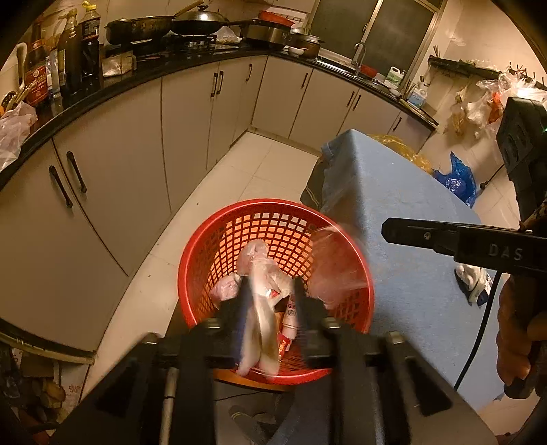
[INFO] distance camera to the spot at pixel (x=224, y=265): 11.0 in
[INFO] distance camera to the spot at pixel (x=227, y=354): 2.6 in
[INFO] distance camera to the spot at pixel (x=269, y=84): 53.1 in
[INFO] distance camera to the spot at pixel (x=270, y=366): 5.2 in
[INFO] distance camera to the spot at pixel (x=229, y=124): 48.2 in
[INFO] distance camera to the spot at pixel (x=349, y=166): 16.7 in
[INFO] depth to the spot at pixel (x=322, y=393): 7.2 in
